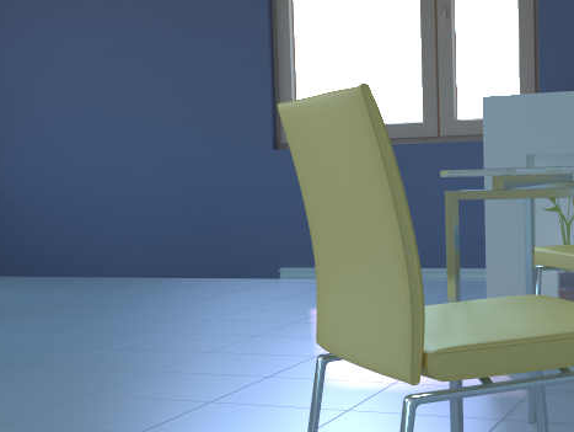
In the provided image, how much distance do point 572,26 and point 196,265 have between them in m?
2.45

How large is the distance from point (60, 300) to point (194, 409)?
2729mm

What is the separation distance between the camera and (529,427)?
244 centimetres

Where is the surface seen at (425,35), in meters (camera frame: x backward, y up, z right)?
(-5.67, 0.93, 0.72)

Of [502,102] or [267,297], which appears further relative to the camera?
[267,297]

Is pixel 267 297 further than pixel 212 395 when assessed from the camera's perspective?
Yes

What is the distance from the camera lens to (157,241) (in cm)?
636

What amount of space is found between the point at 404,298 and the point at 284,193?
4.67 meters

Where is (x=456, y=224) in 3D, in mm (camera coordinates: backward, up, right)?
(-1900, -15, 297)

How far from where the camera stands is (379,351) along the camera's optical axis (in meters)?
1.39

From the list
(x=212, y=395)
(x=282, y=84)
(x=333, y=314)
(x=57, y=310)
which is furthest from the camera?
(x=282, y=84)

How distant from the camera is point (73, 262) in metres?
6.62

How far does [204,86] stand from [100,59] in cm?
72

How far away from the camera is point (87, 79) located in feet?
21.3

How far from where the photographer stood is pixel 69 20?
6.53m

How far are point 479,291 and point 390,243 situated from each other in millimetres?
3867

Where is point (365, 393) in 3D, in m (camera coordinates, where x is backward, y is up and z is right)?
(-2.89, -0.47, 0.21)

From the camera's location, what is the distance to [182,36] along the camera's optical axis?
20.4 ft

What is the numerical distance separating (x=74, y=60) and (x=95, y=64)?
149 millimetres

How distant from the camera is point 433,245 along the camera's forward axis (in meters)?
5.67

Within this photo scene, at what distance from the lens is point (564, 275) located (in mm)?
3229

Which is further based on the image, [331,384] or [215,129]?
[215,129]

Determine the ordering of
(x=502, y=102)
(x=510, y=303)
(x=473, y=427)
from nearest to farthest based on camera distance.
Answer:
(x=510, y=303) < (x=473, y=427) < (x=502, y=102)
